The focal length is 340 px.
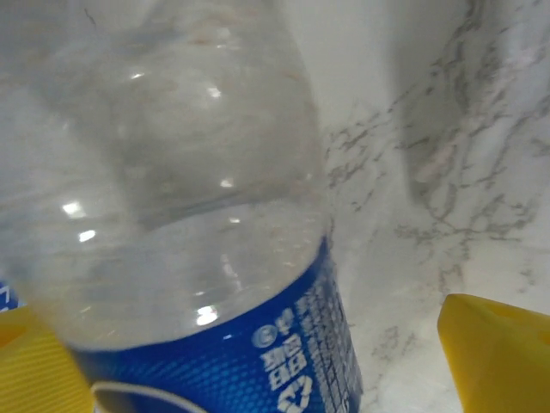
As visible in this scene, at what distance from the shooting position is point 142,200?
10.3cm

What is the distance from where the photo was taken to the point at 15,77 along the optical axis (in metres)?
0.10

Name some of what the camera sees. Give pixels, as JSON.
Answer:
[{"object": "clear blue-labelled bottle", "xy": [198, 215]}]

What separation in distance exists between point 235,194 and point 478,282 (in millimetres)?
78

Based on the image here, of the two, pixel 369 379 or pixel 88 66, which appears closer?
pixel 88 66

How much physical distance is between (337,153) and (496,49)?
46 mm

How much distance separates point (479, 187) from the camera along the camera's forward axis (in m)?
0.09

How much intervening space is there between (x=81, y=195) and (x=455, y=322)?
4.46 inches

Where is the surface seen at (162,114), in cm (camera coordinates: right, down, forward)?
(-3.2, -2.6, 9.6)

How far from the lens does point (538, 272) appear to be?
9.8 centimetres

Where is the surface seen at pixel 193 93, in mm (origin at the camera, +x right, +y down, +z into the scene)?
(-22, -31, 94)

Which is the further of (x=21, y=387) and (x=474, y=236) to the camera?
(x=474, y=236)

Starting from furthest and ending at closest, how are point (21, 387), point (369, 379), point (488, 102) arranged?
point (369, 379), point (488, 102), point (21, 387)

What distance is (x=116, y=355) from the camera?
65 mm

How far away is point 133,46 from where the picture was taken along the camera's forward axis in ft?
0.30

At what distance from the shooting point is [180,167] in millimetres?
99

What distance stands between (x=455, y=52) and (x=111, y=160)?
100 mm

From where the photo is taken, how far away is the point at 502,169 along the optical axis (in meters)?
0.09
